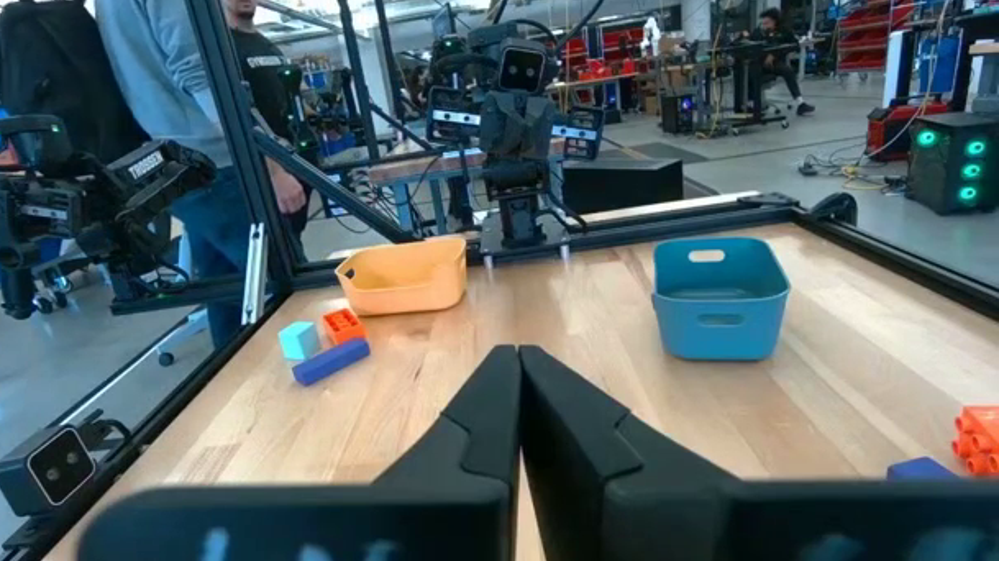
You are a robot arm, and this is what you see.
The blue-looking block at column 351, row 350 is located 44.9 centimetres from the end effector's fingertips.
The distance from the camera to the blue tub at column 716, row 333 is 41.8 centimetres.
The lateral correction needed for the blue tub at column 716, row 333 is to the right.
